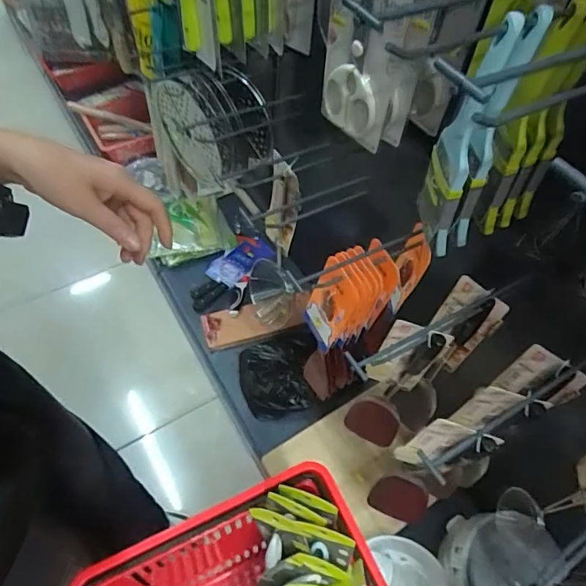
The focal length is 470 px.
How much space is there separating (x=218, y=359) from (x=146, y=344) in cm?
39.1

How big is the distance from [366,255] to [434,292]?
50.3cm

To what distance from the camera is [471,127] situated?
0.450 m

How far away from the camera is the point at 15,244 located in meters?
1.551

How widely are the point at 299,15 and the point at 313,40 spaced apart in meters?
0.051

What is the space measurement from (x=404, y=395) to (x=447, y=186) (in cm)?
49.4

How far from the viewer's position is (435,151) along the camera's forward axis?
52.3 cm

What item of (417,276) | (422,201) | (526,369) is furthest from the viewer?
(417,276)

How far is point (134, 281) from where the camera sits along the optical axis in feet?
5.207

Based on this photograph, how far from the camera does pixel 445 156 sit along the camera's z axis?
49.9cm

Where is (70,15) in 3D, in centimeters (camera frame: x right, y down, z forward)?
(-67.4, -84.3, 142.7)

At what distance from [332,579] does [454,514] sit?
23.58 inches

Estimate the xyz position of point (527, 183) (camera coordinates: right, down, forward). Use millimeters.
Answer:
(283, -132, 569)

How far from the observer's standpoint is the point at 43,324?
5.121 ft

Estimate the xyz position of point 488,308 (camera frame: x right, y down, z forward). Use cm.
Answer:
(26.6, 2.0, 64.1)

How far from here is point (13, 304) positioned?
5.120 ft

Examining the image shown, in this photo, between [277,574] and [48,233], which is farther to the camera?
[48,233]

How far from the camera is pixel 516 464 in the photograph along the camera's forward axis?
1044mm

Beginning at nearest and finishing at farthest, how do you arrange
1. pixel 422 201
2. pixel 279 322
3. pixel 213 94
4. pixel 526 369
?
pixel 422 201 → pixel 526 369 → pixel 213 94 → pixel 279 322

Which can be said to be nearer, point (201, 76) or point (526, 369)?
point (526, 369)

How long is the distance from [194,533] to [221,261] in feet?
3.177

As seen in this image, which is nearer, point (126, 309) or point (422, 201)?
point (422, 201)

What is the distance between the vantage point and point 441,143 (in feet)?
1.653
